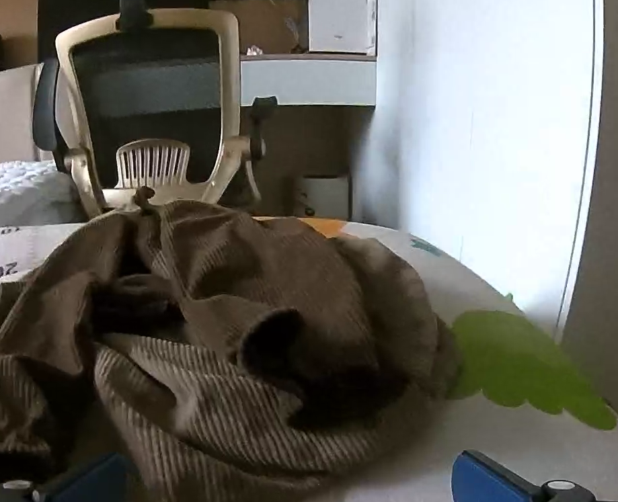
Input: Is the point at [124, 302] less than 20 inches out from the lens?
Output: Yes
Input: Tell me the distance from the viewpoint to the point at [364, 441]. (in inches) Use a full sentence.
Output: From where the picture was taken, the point at [364, 441] is about 8.0 inches away.
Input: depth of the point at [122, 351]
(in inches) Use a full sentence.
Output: The point at [122, 351] appears at a camera distance of 9.5 inches.
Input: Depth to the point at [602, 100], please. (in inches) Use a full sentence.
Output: The point at [602, 100] lies at roughly 20.5 inches from the camera.
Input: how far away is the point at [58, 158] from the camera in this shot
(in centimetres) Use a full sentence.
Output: Looking through the camera, the point at [58, 158] is about 116.5 centimetres away.
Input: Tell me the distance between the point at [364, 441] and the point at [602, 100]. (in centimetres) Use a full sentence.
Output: In the real scene, the point at [364, 441] and the point at [602, 100] are separated by 53.8 centimetres, point to point.
